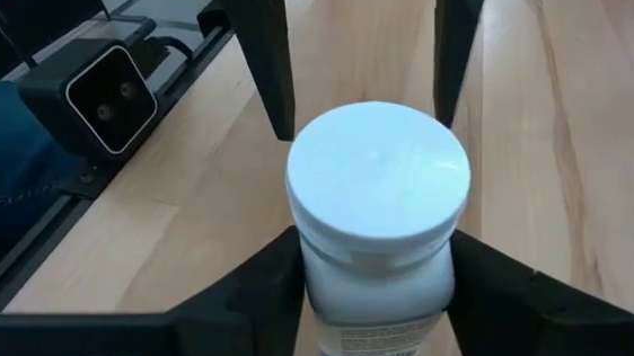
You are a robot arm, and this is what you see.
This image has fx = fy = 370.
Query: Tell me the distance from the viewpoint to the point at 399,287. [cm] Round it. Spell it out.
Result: eight centimetres
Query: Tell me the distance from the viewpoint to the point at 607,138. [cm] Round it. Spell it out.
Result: nineteen centimetres
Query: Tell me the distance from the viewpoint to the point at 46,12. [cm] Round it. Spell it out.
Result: one hundred seventy-three centimetres
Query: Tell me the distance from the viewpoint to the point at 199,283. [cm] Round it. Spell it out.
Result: fifteen centimetres
